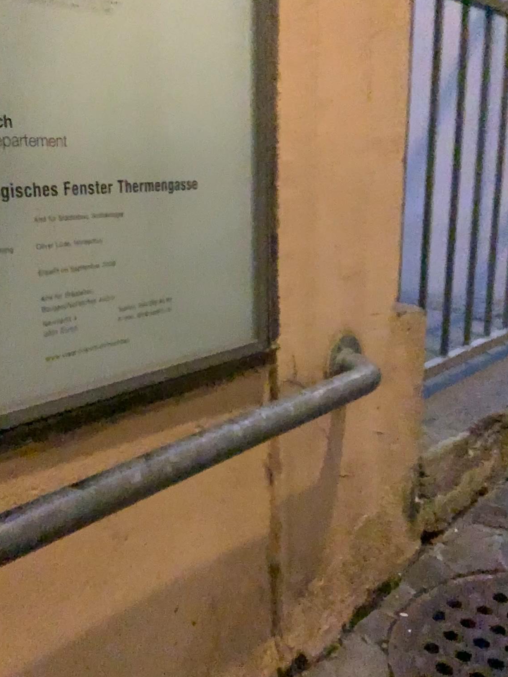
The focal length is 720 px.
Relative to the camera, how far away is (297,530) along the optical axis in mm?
1106

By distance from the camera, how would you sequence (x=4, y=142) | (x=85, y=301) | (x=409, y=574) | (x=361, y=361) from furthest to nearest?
(x=409, y=574) > (x=361, y=361) > (x=85, y=301) > (x=4, y=142)

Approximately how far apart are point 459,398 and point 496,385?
6.3 inches

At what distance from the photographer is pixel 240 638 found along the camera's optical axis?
1043 mm

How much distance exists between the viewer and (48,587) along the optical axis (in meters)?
0.76

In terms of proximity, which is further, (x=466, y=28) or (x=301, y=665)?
(x=466, y=28)

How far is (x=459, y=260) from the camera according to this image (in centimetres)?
258

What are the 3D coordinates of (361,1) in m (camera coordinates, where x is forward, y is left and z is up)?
(1.01, -0.15, 0.47)

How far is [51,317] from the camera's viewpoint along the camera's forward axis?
2.34 feet

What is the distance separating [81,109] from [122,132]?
5 cm

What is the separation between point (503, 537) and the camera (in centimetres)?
149

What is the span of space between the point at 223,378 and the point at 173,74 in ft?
1.23

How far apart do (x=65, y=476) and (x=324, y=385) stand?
1.25 feet

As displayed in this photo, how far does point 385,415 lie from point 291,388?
31 centimetres

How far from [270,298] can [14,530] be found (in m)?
0.46

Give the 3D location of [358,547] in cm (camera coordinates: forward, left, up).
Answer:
(125, -18, -36)

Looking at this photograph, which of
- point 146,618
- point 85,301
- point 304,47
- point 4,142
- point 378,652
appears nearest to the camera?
point 4,142

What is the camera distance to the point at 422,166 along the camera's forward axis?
266 centimetres

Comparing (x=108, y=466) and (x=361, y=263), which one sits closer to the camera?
(x=108, y=466)

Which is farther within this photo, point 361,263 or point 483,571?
point 483,571

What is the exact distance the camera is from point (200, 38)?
788 mm

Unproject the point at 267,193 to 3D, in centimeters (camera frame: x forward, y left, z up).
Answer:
(92, -2, 19)

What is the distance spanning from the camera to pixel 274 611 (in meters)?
1.10
